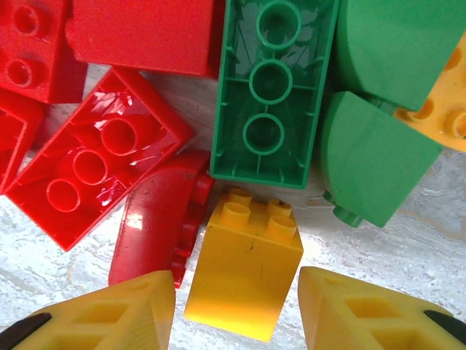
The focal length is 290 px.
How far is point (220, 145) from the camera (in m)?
0.093
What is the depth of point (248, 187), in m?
0.118
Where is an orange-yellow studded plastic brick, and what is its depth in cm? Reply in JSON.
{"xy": [251, 251], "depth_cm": 9.0}
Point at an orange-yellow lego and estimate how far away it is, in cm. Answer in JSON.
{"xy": [440, 119], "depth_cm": 9.1}
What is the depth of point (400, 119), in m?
0.090
